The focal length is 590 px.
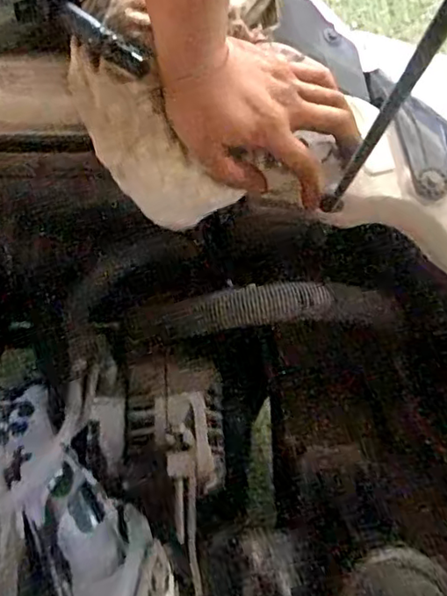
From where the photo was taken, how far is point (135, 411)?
0.539 m

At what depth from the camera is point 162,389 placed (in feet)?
1.797

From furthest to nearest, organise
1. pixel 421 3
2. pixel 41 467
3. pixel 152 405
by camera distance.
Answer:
1. pixel 421 3
2. pixel 152 405
3. pixel 41 467

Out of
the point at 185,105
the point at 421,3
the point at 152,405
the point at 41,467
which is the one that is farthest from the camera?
the point at 421,3

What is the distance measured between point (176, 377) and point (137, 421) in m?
0.052

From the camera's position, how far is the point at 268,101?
17.32 inches

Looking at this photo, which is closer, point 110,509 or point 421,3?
point 110,509

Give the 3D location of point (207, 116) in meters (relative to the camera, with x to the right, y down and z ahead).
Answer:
(-0.013, -0.139, 0.433)

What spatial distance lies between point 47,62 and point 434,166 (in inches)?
13.16

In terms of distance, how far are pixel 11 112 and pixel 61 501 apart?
316 millimetres

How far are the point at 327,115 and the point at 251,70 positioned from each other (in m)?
0.068

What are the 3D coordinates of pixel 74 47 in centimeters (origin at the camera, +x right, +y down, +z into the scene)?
(-12.5, -21.0, 45.6)

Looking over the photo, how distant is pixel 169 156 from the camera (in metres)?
0.463

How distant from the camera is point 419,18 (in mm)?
1316

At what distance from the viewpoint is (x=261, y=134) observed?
17.21 inches

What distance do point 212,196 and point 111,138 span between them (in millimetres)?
95

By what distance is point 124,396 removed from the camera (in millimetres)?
545

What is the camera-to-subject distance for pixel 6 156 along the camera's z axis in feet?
1.788

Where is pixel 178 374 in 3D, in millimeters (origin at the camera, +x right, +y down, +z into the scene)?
(-43, 66, 552)

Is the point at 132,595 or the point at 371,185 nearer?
the point at 132,595

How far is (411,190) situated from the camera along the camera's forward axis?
1.617 feet

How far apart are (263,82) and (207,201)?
0.347 ft
